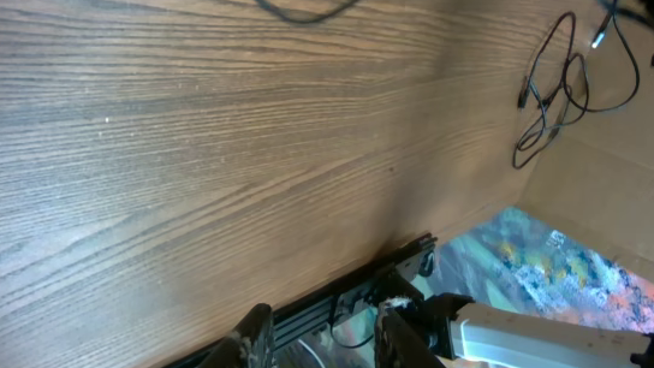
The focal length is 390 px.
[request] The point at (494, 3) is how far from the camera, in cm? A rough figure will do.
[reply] 49cm.
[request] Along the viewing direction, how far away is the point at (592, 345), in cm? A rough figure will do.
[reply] 37cm.
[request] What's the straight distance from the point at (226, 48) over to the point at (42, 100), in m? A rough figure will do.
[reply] 0.12m.
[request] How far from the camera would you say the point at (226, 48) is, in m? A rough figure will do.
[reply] 0.29m.
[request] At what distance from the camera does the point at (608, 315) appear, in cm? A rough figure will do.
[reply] 90cm.
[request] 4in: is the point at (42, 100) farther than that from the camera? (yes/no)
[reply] Yes.
